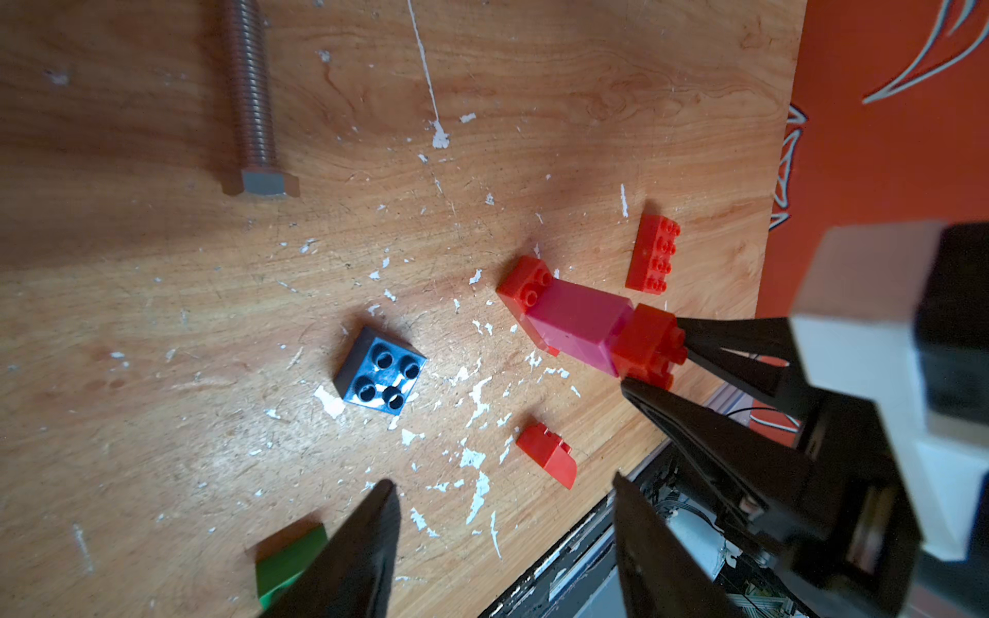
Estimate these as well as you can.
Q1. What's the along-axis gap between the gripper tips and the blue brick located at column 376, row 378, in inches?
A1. 2.8in

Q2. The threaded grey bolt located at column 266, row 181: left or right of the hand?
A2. Left

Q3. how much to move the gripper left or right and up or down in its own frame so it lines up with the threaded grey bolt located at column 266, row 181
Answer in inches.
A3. Left: 3.3in, then up: 2.7in

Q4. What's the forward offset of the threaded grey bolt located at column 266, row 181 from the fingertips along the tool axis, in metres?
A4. 0.066m

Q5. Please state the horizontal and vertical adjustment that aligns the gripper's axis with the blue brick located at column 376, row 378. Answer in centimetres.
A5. Left: 6.0cm, then down: 2.0cm

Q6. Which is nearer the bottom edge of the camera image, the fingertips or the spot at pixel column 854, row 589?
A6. The spot at pixel column 854, row 589

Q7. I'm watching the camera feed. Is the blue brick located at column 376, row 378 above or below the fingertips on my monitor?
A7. Above

